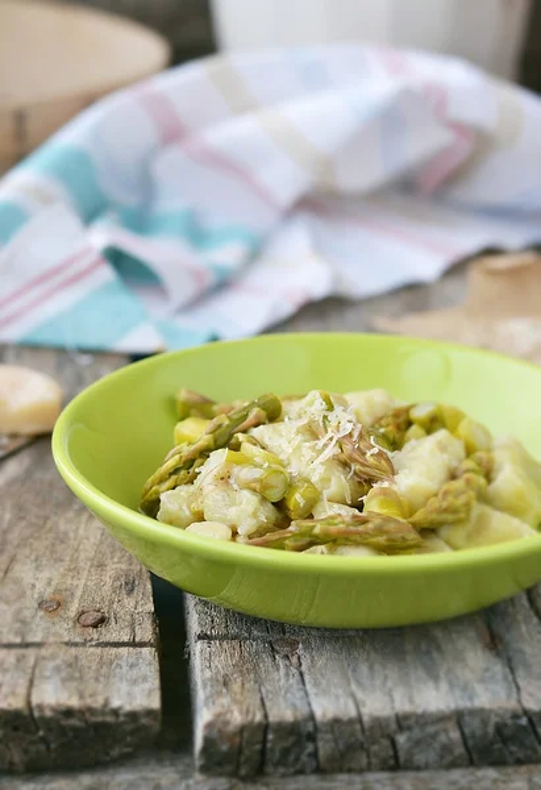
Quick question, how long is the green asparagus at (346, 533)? close to 5.8 centimeters
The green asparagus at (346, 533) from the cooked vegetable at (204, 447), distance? The distance is about 7.9 centimeters.
